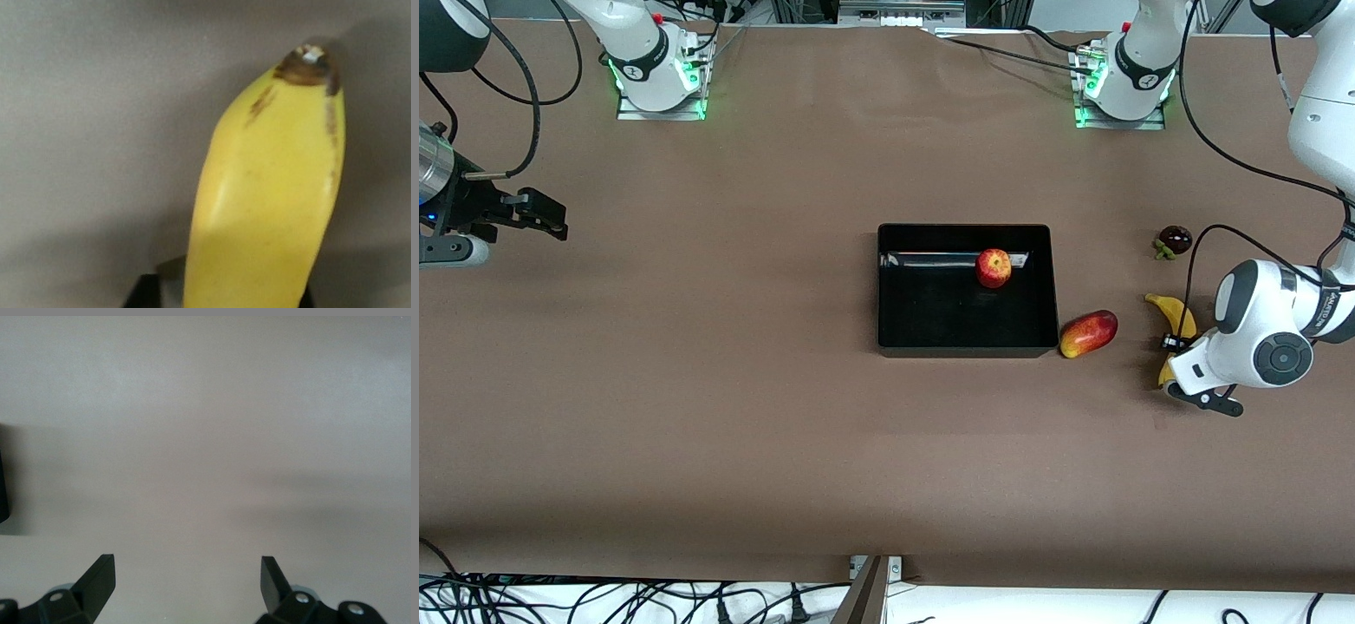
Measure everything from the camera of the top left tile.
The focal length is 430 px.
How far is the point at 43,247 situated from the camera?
15.8cm

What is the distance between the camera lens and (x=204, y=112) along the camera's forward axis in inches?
4.99

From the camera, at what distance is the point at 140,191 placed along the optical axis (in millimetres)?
142

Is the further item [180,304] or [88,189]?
[180,304]

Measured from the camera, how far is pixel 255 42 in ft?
0.378

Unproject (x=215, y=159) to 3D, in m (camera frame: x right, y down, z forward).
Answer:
(0.003, 0.001, 0.108)

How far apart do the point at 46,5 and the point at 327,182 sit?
8.7 cm

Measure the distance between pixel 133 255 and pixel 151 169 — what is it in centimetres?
3.6

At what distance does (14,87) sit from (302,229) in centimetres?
9.2

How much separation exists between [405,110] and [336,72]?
3.6 centimetres

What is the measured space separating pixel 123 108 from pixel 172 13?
0.032 m

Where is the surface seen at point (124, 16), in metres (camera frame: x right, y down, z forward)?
(-0.022, -0.037, 0.117)

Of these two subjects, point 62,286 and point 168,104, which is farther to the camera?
point 62,286

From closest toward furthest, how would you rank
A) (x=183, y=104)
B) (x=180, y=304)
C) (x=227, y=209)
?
(x=227, y=209), (x=183, y=104), (x=180, y=304)

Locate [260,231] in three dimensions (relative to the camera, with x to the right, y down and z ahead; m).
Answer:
(0.013, 0.019, 0.105)

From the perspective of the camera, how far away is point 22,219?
0.153m

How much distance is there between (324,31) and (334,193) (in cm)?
4.4

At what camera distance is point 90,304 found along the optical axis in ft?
0.553

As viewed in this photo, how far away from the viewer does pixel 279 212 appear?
0.335ft

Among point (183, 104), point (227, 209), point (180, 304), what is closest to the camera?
point (227, 209)

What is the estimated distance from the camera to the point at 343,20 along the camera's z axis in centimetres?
11.0

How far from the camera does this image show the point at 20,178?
0.477ft
